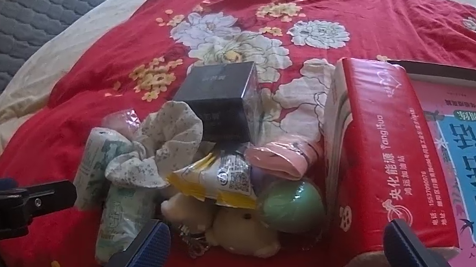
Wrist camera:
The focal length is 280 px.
- For a narrow frame that holds only half the photo, left or right, which half should go in so the part of the red tissue box seen at (390, 160) is included?
a) right b) left
- a) right
- In a top-to-bottom list of what's in the photo, would the pink roll be placed ahead of the green ball?
a) yes b) no
- a) yes
- Which would survive longer if the image were gradually cropped from the right: the green ball or the yellow snack packet seen at (215, 177)?
a) the yellow snack packet b) the green ball
- a) the yellow snack packet
